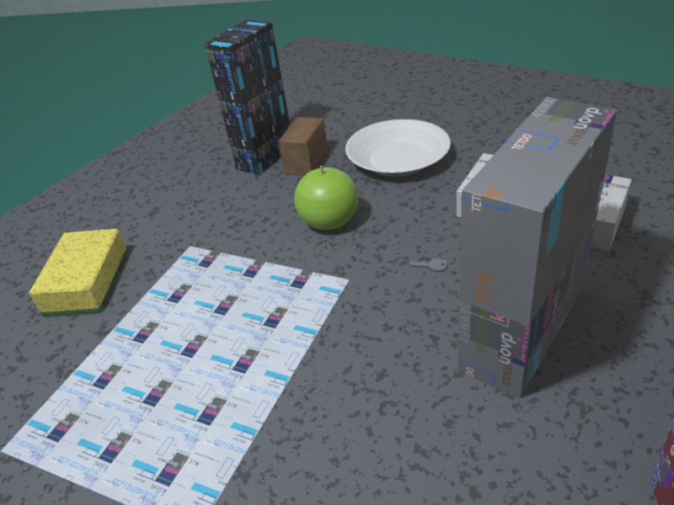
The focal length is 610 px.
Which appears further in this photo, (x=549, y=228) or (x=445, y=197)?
(x=445, y=197)

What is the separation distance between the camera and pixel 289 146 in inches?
32.01

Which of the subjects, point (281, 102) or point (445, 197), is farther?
point (281, 102)

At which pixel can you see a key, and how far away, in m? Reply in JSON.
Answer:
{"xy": [431, 265], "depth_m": 0.661}

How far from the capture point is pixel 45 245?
77.9cm

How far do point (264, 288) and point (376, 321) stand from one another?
134mm

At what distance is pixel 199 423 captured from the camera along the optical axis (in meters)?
0.540

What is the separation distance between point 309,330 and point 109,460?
0.213m

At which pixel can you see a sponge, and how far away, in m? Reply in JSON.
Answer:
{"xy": [80, 273], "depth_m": 0.664}

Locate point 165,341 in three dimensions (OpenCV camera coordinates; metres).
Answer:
(-0.174, 0.090, 0.623)

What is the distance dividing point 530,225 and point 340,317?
259 millimetres

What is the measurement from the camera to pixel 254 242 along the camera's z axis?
73.4cm

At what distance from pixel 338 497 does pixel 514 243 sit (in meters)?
0.235

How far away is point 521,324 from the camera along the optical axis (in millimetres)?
470

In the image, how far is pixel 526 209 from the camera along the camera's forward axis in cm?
40.5

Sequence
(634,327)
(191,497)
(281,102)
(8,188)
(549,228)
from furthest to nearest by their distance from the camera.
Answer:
(8,188), (281,102), (634,327), (191,497), (549,228)

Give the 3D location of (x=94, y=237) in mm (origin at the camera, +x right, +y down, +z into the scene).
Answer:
(-282, -17, 714)

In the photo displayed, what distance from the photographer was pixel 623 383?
52.3 cm

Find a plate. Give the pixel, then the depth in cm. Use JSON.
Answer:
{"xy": [398, 146], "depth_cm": 86.1}

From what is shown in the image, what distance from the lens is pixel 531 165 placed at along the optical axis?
0.441m
